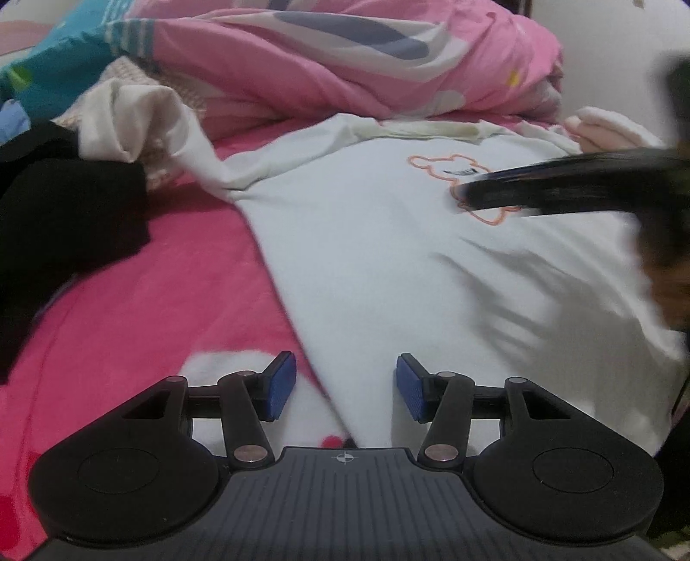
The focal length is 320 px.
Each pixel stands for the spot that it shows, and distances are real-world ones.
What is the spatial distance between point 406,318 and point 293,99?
1.335ft

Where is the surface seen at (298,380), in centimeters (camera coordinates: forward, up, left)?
(16.0, -5.0, 2.6)

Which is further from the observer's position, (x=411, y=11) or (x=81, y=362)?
(x=411, y=11)

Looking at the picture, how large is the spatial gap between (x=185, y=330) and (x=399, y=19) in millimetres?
573

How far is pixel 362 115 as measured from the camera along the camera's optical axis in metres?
0.50

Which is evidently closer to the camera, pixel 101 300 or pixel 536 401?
pixel 536 401

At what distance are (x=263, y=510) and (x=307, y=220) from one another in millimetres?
231

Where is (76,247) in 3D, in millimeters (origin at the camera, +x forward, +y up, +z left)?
(194, 30, 222)

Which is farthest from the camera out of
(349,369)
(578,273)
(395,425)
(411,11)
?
(411,11)

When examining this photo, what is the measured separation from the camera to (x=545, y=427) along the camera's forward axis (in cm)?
6.5

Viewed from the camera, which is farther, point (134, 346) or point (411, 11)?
point (411, 11)

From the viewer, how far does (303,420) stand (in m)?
0.15

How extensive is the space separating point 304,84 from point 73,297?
0.41 m

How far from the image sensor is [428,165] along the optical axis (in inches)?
14.78

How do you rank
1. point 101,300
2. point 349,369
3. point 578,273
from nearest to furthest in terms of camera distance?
1. point 349,369
2. point 101,300
3. point 578,273

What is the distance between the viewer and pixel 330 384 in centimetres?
15.6

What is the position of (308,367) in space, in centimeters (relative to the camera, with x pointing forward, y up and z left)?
(16.7, -4.4, 2.1)

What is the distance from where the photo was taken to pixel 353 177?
0.33 metres

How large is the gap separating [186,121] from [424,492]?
32.6cm

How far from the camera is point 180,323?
18.1 centimetres

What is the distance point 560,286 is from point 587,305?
2.8cm

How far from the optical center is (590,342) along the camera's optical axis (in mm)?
176

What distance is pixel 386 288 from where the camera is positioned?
0.681ft
